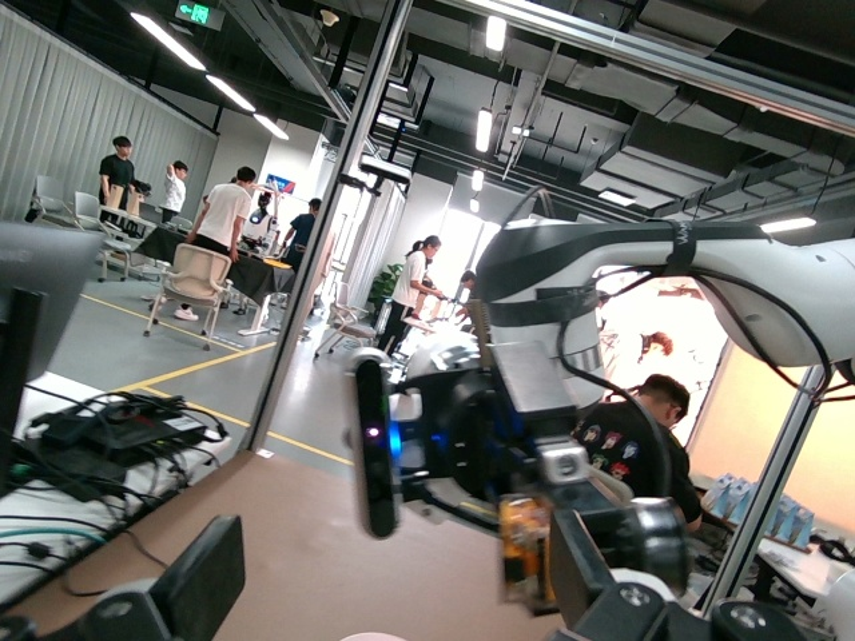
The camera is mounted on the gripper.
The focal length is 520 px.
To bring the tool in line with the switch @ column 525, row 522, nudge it right.
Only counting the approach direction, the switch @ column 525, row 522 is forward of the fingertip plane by 10.8 cm.
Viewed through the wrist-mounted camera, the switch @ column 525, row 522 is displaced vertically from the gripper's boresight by 5.3 cm down.
